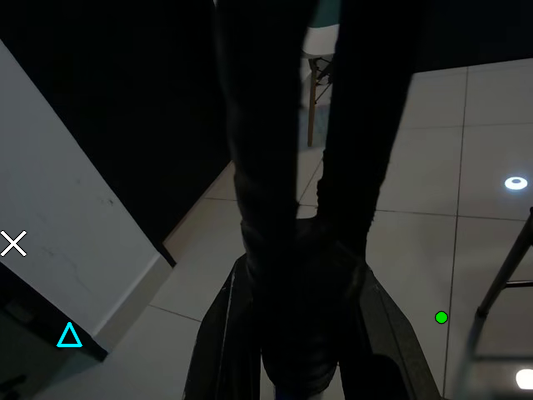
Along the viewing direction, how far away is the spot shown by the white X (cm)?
81.6 centimetres
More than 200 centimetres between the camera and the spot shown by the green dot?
no
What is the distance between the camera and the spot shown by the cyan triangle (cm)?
92.8 centimetres
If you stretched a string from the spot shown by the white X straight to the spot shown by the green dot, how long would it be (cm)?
106.2 centimetres
